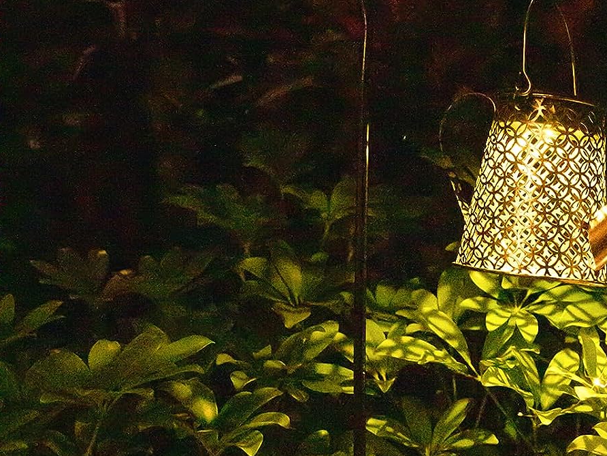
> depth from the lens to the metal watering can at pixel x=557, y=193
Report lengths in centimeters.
117.9
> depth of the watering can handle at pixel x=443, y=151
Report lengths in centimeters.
140.4
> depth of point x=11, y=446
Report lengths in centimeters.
119.8
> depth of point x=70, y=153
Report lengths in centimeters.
145.7
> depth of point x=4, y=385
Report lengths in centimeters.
122.7
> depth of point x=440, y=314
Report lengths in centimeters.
132.4
